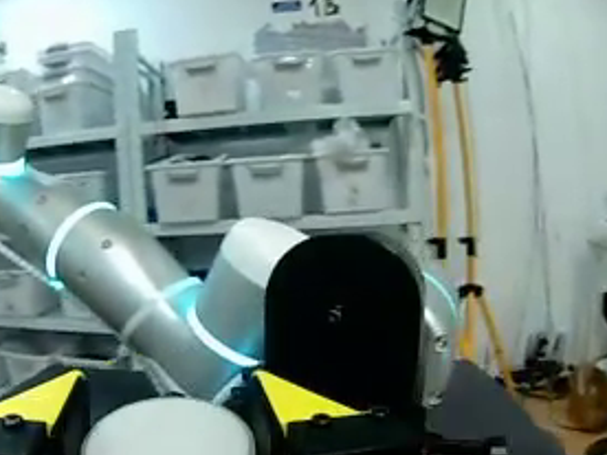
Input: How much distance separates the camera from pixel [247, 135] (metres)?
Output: 2.064
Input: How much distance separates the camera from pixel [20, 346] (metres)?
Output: 1.720
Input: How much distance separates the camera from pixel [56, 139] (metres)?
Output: 1.663
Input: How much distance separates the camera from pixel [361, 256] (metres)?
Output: 0.172
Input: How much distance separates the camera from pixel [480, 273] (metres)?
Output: 2.159
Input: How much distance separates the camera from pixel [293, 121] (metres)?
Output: 1.825
